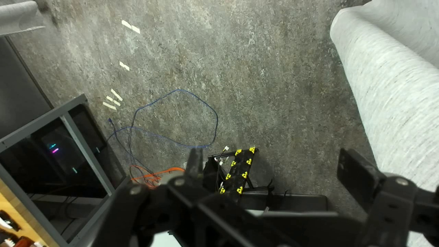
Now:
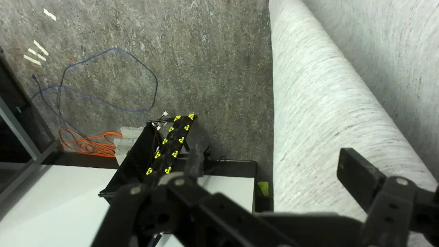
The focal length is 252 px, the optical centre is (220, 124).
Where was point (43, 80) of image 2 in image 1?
[117, 122]
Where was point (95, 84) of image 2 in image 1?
[161, 124]
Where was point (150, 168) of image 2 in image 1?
hidden
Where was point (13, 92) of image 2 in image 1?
[94, 135]
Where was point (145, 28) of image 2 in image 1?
[205, 69]
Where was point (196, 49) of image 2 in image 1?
[254, 83]
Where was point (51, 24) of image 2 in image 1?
[125, 74]
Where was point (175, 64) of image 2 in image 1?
[234, 99]
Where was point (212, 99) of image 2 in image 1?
[273, 131]
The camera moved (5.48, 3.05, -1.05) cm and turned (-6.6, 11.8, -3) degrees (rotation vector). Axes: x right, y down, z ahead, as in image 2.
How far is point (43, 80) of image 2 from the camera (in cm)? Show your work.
In image 1: (117, 122)
Lens distortion: small
With the camera's turn undone = (117, 122) rotated by (6.6, -11.8, 3) degrees = (50, 83)
Shift in x = 50 − 43 = 7 px, too small to triangulate
Depth by eye ≈ 180.5 cm
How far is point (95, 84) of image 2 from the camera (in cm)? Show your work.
In image 1: (161, 124)
Lens distortion: small
With the camera's turn undone = (161, 124) rotated by (6.6, -11.8, 3) degrees = (103, 89)
Shift in x = 103 − 95 = 8 px, too small to triangulate
Depth by eye ≈ 173.6 cm
